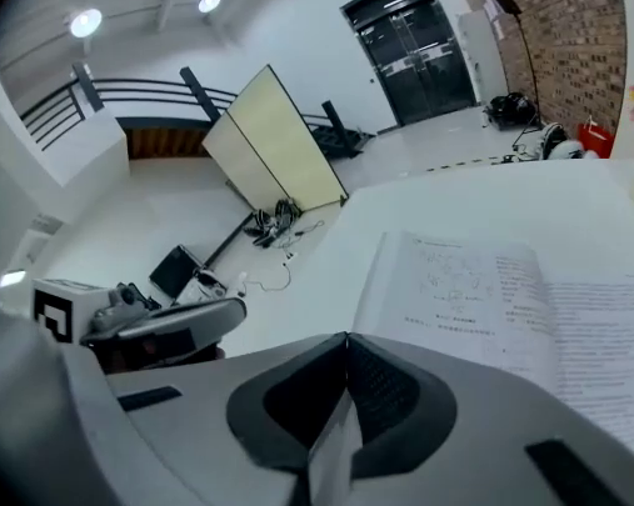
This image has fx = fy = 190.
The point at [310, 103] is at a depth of 4.3 m.
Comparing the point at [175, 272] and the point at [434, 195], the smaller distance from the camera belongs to the point at [434, 195].
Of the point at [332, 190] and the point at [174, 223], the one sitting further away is the point at [174, 223].
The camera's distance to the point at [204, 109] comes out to 2.6 m.
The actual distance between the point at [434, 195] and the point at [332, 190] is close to 2.2 m.
